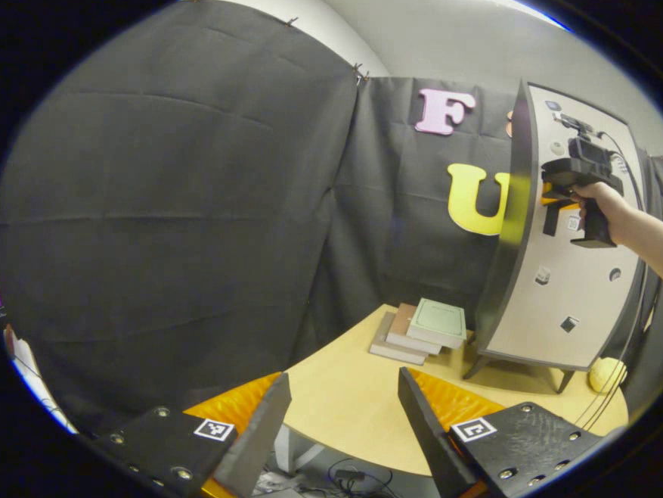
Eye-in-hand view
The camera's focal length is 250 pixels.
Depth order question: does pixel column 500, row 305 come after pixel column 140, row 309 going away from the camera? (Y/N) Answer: N
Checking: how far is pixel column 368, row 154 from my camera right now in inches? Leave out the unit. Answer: 43.6
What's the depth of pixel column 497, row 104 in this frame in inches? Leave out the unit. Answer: 32.9
